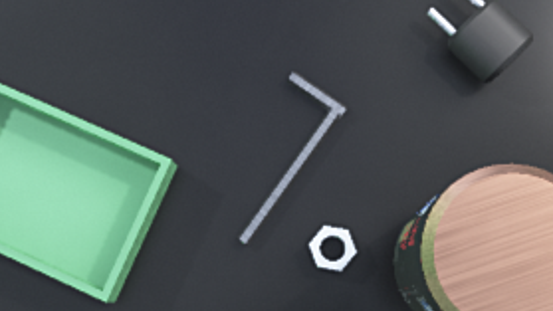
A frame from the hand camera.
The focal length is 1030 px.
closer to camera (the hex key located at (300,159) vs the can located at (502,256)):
the can
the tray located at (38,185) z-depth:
505 mm
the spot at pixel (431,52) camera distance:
512 mm
